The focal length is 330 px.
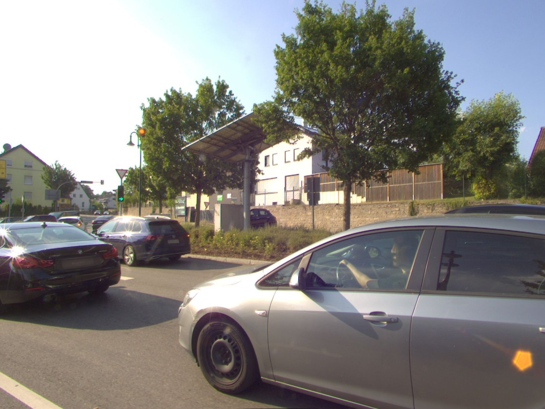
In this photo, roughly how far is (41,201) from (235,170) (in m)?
58.3

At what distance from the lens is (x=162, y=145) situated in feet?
51.4

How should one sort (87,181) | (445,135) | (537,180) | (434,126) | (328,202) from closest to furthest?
1. (434,126)
2. (445,135)
3. (537,180)
4. (328,202)
5. (87,181)

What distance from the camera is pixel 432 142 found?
893 centimetres

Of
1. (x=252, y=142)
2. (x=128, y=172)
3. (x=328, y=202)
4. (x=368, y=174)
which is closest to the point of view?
(x=368, y=174)

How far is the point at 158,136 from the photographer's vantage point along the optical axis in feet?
52.2

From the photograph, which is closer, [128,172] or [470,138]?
[470,138]

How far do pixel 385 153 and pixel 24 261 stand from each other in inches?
342

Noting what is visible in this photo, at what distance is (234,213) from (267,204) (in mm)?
26747

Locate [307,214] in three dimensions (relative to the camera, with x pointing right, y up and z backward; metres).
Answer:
(3.19, -0.86, -30.25)

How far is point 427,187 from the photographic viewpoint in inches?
956

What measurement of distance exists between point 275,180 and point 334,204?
14466mm

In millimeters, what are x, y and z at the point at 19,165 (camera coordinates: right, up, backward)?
(-44317, 6618, -59327)

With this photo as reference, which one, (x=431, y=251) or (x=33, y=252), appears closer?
(x=431, y=251)

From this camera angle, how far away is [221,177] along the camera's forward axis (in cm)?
1969

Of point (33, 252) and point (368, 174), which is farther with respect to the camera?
point (368, 174)

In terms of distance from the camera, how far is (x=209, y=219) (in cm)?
4490

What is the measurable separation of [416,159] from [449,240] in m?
8.92

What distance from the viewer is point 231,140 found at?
47.2 feet

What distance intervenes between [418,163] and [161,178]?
38.8 ft

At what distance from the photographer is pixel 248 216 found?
14517 mm

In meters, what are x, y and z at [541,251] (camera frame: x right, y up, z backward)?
(1.62, -0.27, -1.99)

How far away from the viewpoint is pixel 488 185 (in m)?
20.7
